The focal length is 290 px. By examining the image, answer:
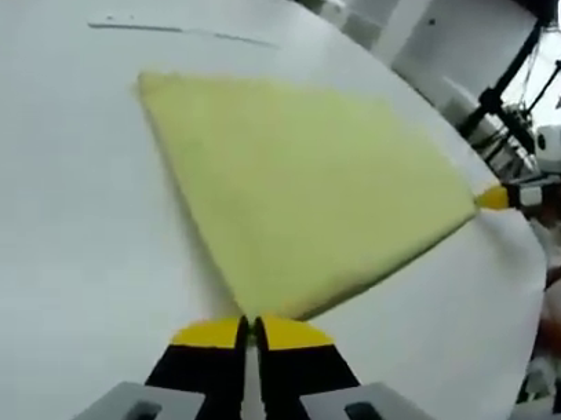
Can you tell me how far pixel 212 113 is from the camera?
221 millimetres

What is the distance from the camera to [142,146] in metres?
0.173

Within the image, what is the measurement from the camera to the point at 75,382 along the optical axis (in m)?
0.080

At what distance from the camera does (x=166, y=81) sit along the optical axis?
225 mm

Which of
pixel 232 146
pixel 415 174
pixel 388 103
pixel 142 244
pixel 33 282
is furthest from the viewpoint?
pixel 388 103

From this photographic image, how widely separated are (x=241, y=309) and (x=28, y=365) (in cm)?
10.4

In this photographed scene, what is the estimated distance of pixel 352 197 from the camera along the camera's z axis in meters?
0.224

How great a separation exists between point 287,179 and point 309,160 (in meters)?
0.037

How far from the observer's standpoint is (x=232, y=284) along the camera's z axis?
140 millimetres

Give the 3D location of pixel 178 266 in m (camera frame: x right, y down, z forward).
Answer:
(-0.049, 0.028, 0.136)

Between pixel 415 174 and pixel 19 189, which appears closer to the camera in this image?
pixel 19 189

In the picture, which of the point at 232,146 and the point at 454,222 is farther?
the point at 454,222

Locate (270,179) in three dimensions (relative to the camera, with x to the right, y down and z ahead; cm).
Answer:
(-0.6, -2.1, 19.8)

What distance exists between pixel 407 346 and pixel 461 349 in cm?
6.8

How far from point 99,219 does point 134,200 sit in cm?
2.3

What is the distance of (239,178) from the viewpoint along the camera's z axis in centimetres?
18.7

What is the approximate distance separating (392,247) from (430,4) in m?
5.270

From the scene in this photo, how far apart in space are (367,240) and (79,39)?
0.351 meters

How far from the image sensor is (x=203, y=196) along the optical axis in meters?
0.167

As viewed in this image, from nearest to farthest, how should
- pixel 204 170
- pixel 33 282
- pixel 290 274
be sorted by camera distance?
pixel 33 282, pixel 290 274, pixel 204 170

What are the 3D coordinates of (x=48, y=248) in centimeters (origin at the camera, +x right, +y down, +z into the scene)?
(-11.0, 2.1, 10.7)

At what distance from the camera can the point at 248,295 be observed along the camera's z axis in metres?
0.139

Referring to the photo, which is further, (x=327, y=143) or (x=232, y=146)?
(x=327, y=143)
